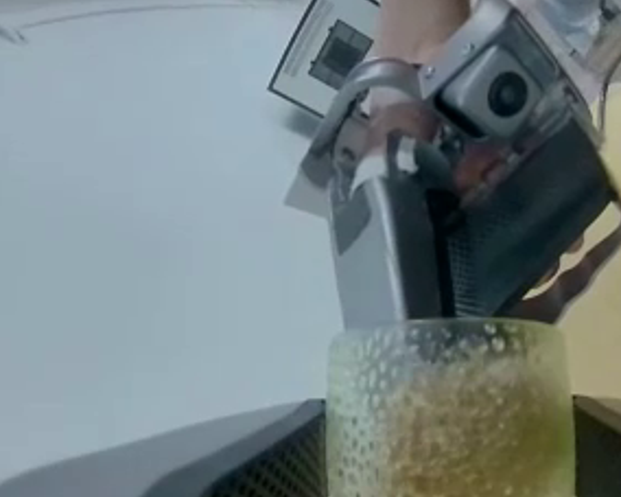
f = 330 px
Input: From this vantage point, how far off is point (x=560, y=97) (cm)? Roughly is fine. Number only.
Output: 10
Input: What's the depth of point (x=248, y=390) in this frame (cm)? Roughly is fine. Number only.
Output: 48
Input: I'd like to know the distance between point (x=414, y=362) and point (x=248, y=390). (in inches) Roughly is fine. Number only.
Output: 19
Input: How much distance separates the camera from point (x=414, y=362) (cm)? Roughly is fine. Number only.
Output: 7
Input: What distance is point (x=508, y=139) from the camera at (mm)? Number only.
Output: 116
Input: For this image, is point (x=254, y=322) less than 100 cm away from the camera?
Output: yes
